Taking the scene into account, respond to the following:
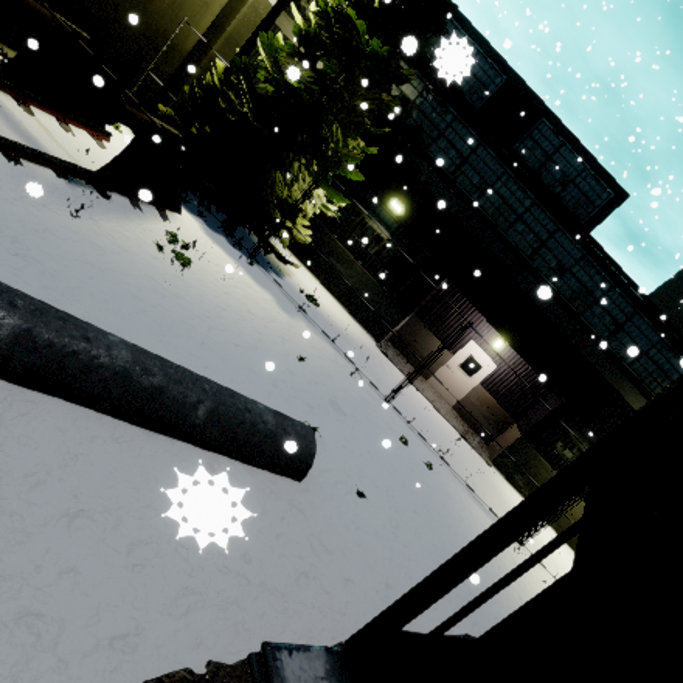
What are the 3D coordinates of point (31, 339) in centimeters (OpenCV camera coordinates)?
(-275, 1, 475)

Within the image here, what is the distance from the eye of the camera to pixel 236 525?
1.04m

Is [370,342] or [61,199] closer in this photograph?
[61,199]

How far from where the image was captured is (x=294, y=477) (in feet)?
22.5

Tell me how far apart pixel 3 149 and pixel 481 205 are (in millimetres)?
13646

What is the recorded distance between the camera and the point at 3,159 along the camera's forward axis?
769 cm

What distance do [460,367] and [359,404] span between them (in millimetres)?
9288

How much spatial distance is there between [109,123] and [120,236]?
169cm

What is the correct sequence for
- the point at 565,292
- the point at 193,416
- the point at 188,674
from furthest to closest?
the point at 565,292
the point at 193,416
the point at 188,674

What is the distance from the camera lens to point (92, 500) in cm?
430

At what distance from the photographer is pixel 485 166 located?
1716cm

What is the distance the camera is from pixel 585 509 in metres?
2.52

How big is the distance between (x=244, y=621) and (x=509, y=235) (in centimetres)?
1567

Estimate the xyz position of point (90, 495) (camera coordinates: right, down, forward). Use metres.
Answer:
(-2.12, 1.34, 4.32)

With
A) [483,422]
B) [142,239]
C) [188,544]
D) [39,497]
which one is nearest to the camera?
[39,497]

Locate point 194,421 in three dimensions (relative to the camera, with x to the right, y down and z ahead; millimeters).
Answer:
(-1652, 939, 5779)

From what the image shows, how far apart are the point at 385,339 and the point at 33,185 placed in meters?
14.8

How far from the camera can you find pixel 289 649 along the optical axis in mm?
2361

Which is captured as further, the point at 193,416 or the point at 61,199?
the point at 61,199

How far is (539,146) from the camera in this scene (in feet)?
63.8

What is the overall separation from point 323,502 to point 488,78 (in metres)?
18.7

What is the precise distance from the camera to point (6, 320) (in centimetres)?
465

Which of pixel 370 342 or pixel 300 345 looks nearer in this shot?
pixel 300 345
